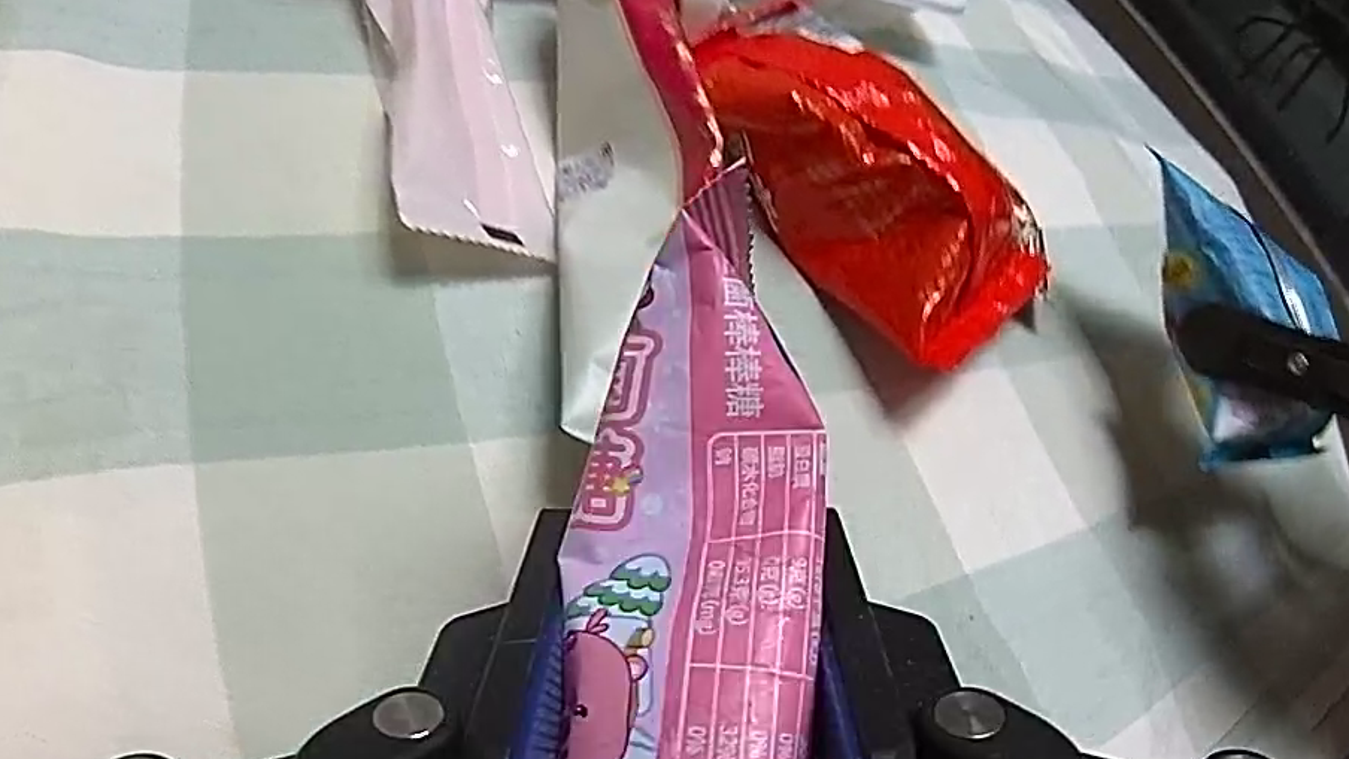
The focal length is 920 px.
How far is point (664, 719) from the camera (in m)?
0.087
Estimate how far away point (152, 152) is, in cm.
18.5
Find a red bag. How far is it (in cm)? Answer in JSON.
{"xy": [882, 202], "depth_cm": 23.4}
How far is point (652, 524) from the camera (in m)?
0.103
